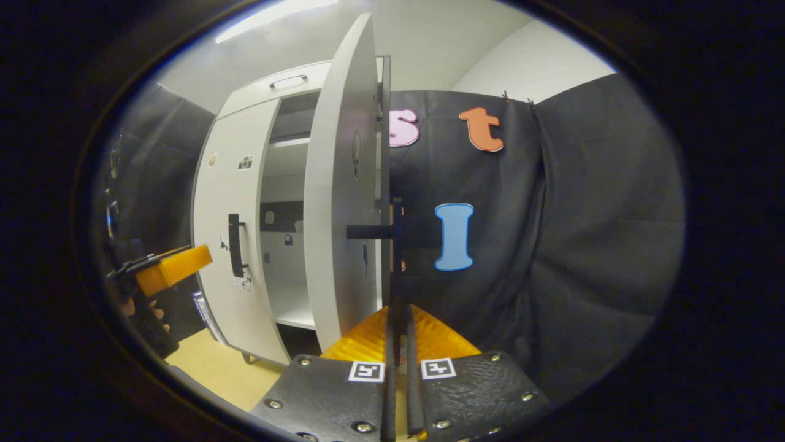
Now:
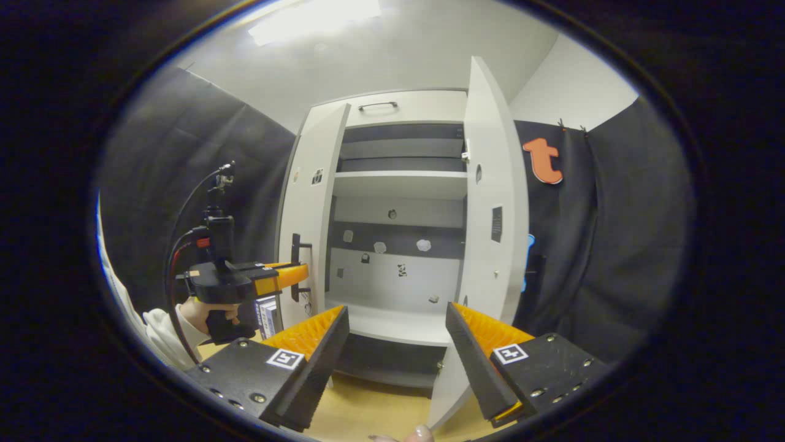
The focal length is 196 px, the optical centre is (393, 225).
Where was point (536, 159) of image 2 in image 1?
[474, 127]
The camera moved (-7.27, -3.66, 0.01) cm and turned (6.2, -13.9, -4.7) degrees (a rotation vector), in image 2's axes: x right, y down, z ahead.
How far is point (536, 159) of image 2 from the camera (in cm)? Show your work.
Same point in image 1: (474, 127)
Lens distortion: too large to triangulate
Estimated depth ≈ 66.5 cm
